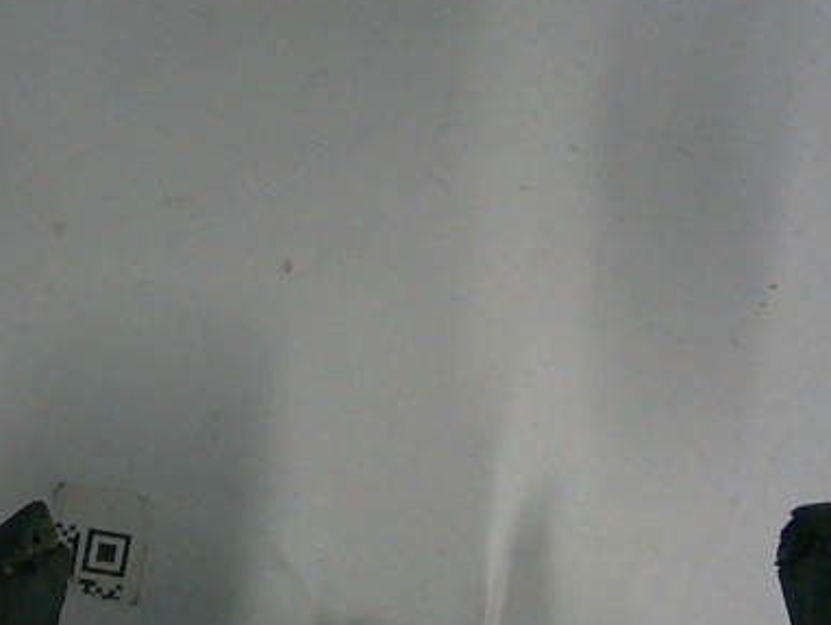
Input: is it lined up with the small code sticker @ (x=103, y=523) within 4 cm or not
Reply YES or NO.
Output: NO
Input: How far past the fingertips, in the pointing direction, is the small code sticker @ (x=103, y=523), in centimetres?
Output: 4 cm
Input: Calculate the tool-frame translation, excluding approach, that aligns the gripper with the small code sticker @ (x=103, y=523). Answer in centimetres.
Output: left 5 cm, down 4 cm
